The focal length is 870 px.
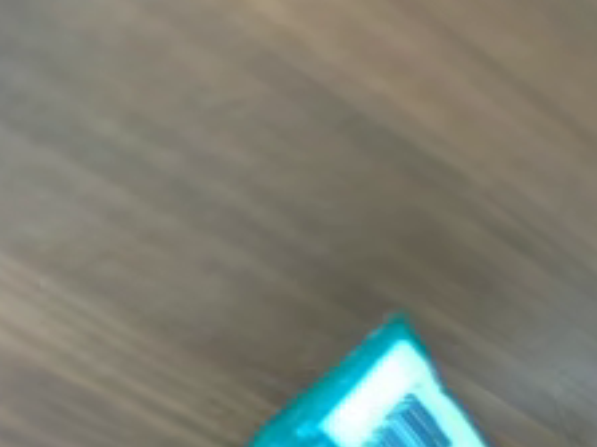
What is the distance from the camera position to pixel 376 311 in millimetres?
367

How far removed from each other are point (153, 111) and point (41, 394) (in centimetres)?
10.8

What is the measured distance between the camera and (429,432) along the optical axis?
0.357m

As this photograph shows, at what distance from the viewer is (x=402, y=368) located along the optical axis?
0.354 metres

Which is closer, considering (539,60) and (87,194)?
(87,194)

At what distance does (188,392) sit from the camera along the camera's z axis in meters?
0.334

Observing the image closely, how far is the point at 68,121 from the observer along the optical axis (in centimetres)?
32.0

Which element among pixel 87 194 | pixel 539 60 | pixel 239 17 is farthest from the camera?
pixel 539 60

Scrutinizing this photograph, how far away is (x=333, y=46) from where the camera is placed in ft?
1.195

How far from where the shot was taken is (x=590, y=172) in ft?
1.369

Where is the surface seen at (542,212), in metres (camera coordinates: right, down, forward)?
(0.116, -0.005, 0.404)

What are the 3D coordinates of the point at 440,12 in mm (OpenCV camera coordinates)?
(65, -96, 387)

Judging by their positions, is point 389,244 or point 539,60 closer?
point 389,244

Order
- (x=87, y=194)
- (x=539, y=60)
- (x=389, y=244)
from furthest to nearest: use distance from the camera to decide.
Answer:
(x=539, y=60), (x=389, y=244), (x=87, y=194)

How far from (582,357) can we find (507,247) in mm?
68

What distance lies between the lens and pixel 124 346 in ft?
1.067

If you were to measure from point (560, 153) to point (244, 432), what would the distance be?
0.649 feet

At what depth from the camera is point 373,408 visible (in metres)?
0.348

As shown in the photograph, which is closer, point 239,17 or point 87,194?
point 87,194

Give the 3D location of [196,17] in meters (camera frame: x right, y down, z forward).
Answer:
(-0.039, -0.081, 0.341)

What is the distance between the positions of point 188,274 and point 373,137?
0.321 feet

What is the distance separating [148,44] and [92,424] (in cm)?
14.0

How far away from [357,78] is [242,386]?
0.135 meters
